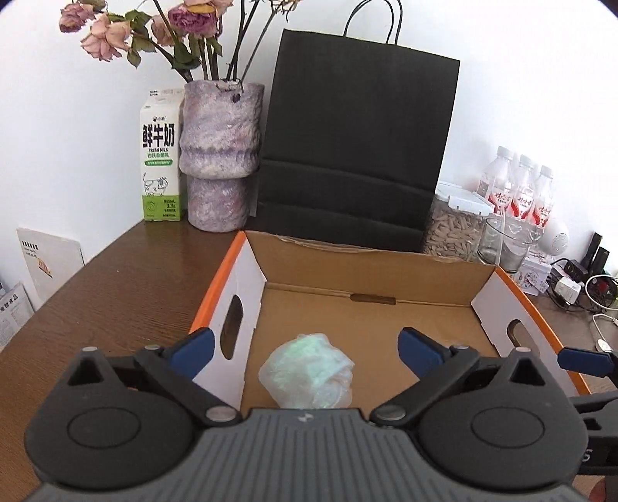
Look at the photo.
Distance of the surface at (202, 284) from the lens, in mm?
335 millimeters
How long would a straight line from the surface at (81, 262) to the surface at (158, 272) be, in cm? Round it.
59 centimeters
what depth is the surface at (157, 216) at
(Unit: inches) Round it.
18 inches
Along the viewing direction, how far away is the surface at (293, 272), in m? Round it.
0.34 meters
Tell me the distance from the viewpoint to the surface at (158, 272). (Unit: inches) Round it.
13 inches
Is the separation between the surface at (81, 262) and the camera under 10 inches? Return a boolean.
false
